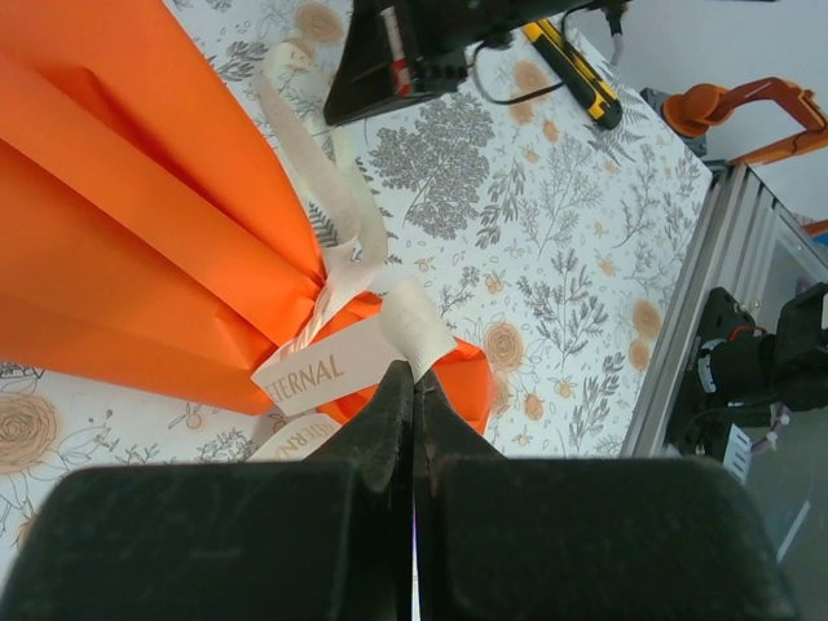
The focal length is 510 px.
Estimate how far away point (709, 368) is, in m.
0.500
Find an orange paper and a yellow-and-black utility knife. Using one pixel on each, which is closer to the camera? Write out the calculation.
Orange paper: at (162, 259), depth: about 23.6 cm
Yellow-and-black utility knife: at (588, 87), depth: about 52.4 cm
Comparison: 23.6 < 52.4
Closer to the camera: orange paper
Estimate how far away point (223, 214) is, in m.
0.260
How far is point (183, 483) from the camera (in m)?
0.033
